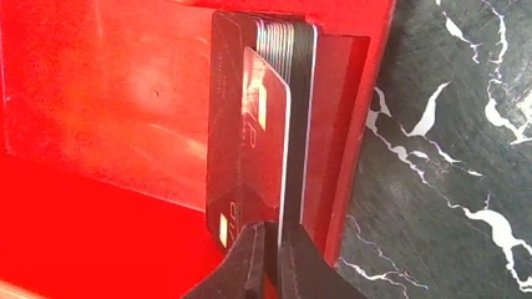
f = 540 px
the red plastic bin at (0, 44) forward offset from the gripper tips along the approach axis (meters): 0.112
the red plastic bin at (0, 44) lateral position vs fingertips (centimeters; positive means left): 11.5
